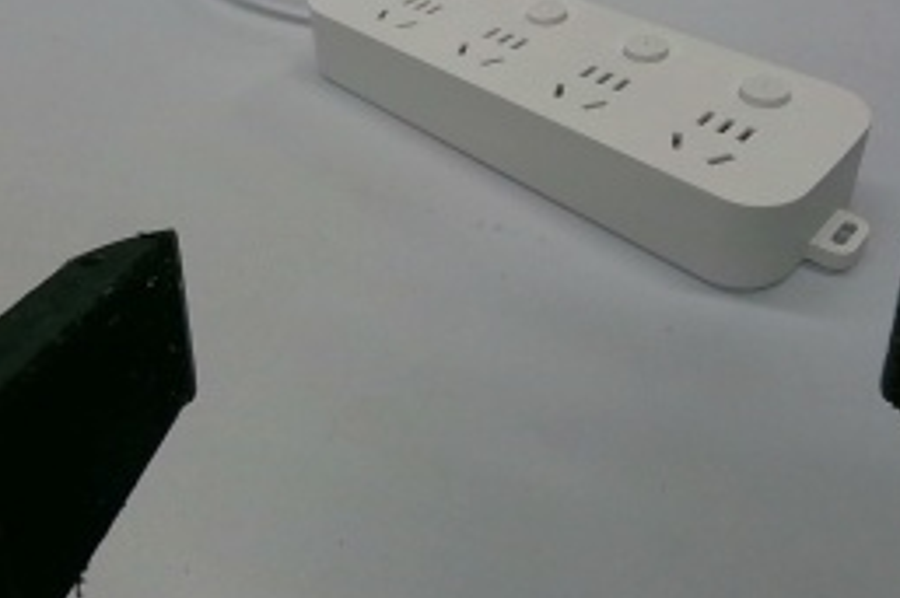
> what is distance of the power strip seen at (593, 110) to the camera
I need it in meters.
Roughly 0.230 m.
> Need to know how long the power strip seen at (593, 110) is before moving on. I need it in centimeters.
19.7 cm.
